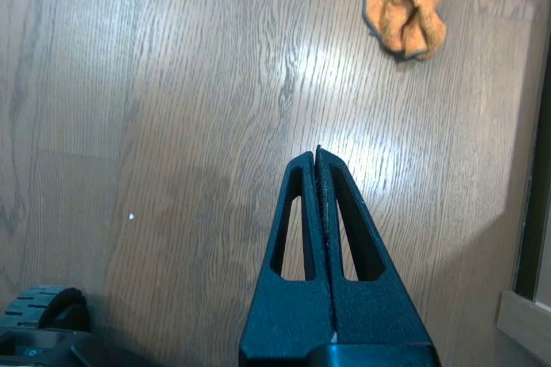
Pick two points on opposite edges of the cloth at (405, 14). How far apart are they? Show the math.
True size ≈ 11.1 cm
Opposite edges: (363, 14), (439, 14)
Size in the image = 439 − 363 = 76 px
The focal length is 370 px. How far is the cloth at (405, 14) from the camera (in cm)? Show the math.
Distance from the camera = focal length × true size / size in the image = 370 × 11.1 / 76 = 54.0 cm
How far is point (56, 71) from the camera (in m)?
0.573
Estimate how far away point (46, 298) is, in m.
0.481
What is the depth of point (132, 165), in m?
0.573
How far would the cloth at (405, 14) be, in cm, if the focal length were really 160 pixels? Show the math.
Distance from the camera = focal length × true size / size in the image = 160 × 11.1 / 76 = 23.4 cm
